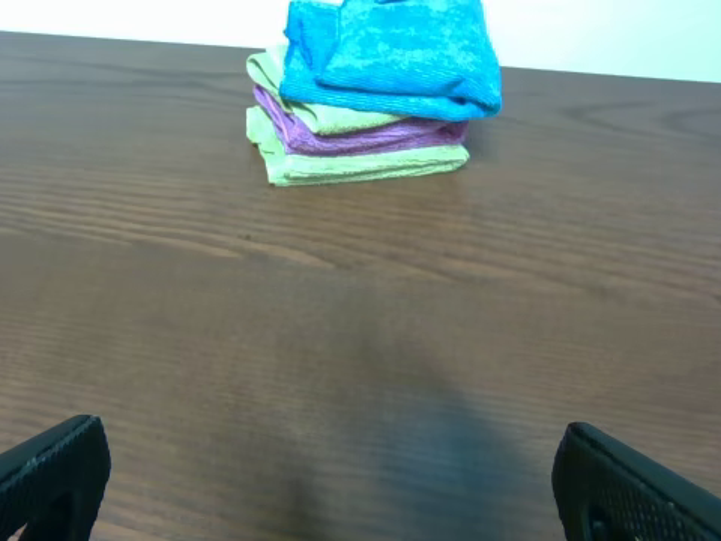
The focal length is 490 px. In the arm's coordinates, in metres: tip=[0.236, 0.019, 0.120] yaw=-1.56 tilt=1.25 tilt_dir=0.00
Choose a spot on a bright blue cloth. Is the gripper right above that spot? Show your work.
Bright blue cloth: pixel (386, 54)
Spot straight below the gripper: below the image
Error right in the image: about 0.040 m
Error up in the image: about 0.290 m
Image right, in the arm's axes = (cos(yaw), sin(yaw)) = (cos(-1.56), sin(-1.56)) = (0.011, -1.000)
Image up, in the arm's axes = (-sin(yaw), cos(yaw)) = (1.000, 0.011)
Move = error right * image right + error up * image up = 0.040 * (0.011, -1.000) + 0.290 * (1.000, 0.011) = (0.290, -0.037) m
New position = tip + move = (0.236, 0.019) + (0.290, -0.037) = (0.526, -0.018) m
Length of the move = sqrt(0.290^2 + (-0.037)^2) = 0.292 m
Lined up (within 0.02 m)? 0.292 >= 0.02, so no
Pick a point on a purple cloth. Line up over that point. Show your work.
Purple cloth: pixel (412, 132)
Spot straight below the gripper: below the image
Error right in the image: about 0.064 m
Error up in the image: about 0.283 m
Image right, in the arm's axes = (cos(yaw), sin(yaw)) = (cos(-1.56), sin(-1.56)) = (0.011, -1.000)
Image up, in the arm's axes = (-sin(yaw), cos(yaw)) = (1.000, 0.011)
Move = error right * image right + error up * image up = 0.064 * (0.011, -1.000) + 0.283 * (1.000, 0.011) = (0.284, -0.061) m
New position = tip + move = (0.236, 0.019) + (0.284, -0.061) = (0.520, -0.042) m
Length of the move = sqrt(0.284^2 + (-0.061)^2) = 0.290 m
Lined up to begin with (within 0.02 m)? 0.290 >= 0.02, so no
